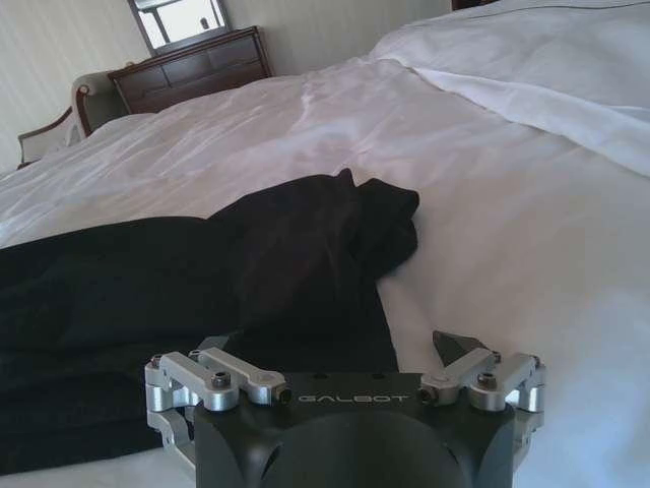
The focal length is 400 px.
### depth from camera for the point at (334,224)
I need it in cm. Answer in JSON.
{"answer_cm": 26.2}

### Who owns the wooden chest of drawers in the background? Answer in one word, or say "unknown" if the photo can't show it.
Unknown

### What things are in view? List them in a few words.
Black cloth, white bedding, gripper, wooden dresser, mirror, upholstered seat

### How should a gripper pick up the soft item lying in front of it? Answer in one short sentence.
Pinch a raised fold and lift gently, without catching the bedding underneath.

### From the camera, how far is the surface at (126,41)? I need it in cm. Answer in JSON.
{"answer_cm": 323.0}

